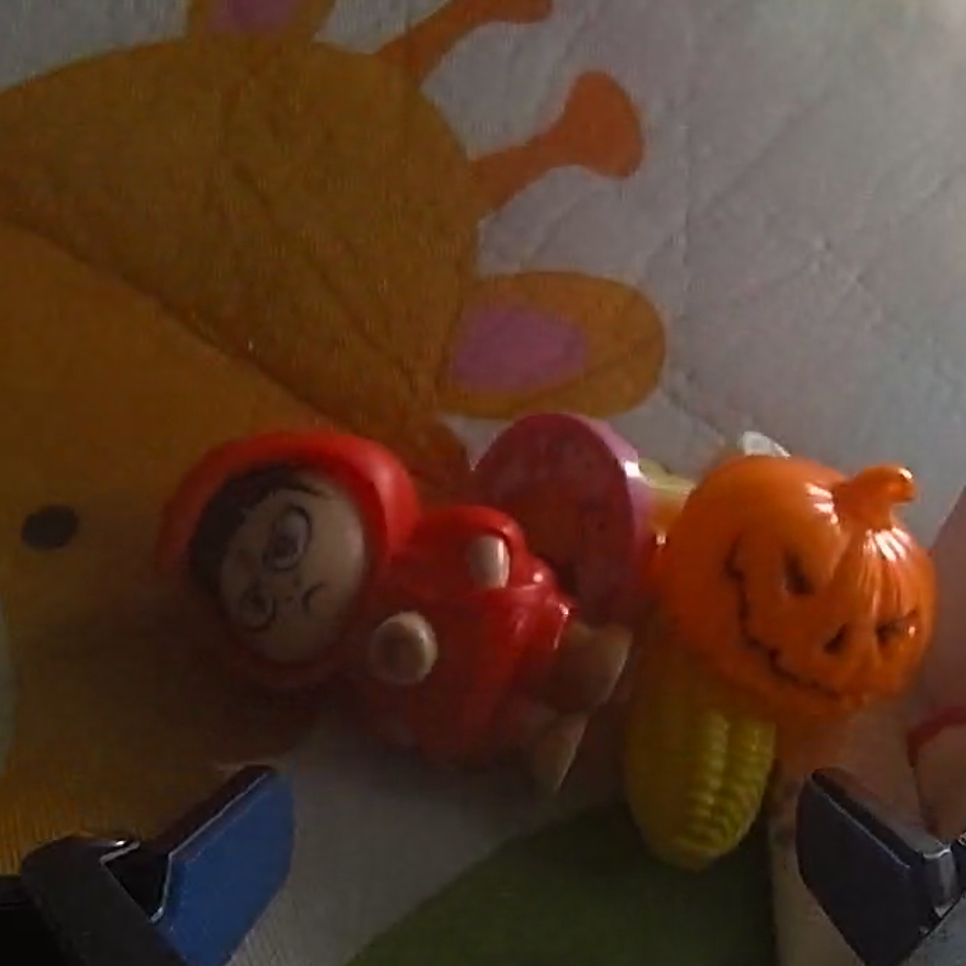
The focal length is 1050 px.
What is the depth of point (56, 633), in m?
0.202
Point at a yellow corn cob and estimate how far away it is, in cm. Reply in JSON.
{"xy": [700, 762], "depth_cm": 19.3}
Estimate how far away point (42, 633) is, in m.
0.201
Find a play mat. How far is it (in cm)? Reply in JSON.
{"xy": [677, 24], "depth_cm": 27.4}
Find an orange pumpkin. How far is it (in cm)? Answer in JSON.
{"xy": [798, 588], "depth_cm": 18.9}
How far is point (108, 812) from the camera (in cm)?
17.3
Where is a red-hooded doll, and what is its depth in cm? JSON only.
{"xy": [383, 609], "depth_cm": 18.7}
